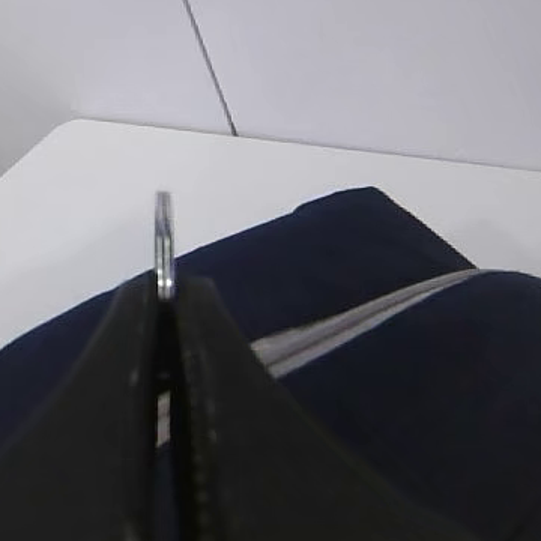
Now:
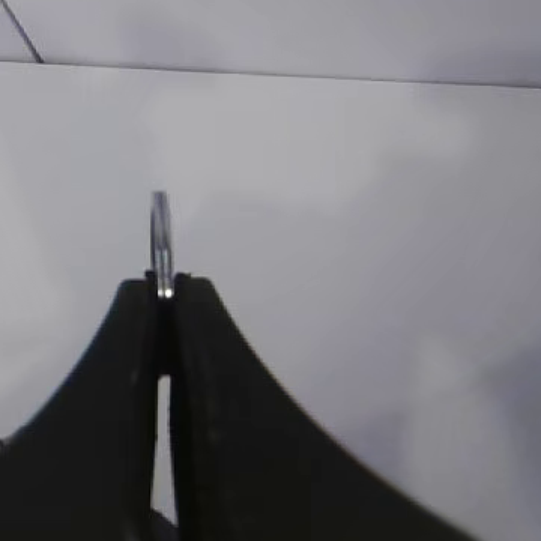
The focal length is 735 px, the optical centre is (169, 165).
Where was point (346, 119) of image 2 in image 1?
[500, 190]
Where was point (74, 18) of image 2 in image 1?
[271, 101]
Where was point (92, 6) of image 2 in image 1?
[288, 92]
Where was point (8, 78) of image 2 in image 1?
[207, 146]
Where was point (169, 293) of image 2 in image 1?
on the gripper
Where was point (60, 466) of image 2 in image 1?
on the gripper
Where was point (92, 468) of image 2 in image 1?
on the gripper
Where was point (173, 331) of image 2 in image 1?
on the gripper
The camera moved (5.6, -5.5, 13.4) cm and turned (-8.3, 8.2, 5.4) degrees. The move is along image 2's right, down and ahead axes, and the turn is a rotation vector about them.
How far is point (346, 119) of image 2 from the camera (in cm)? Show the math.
Same point in image 1: (500, 190)
Lens distortion: small
With the camera's turn undone = (500, 190) rotated by (8.3, -8.2, -5.4) degrees = (378, 59)
Disparity in y = 59 - 119 = -60 px
Pixels from centre = 59 - 165 = -106 px
Depth = (focal length * move down - pixels from centre * move ahead) / disparity = (735 * (-5.5) - (-106) * 13.4) / (-60) = (-4042.5 - (-1420.4)) / (-60) = -2622.1 / (-60) = 43.7 cm
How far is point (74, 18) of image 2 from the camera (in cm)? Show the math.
Same point in image 1: (271, 101)
Lens distortion: small
With the camera's turn undone = (271, 101) rotated by (8.3, -8.2, -5.4) degrees = (155, -12)
Disparity in x = 155 - 74 = 81 px
Pixels from centre = 155 - 169 = -14 px
Depth = (focal length * move right - pixels from centre * move ahead) / disparity = (735 * 5.6 - (-14) * 13.4) / 81 = (4116 - (-187.6)) / 81 = 4303.6 / 81 = 53.1 cm
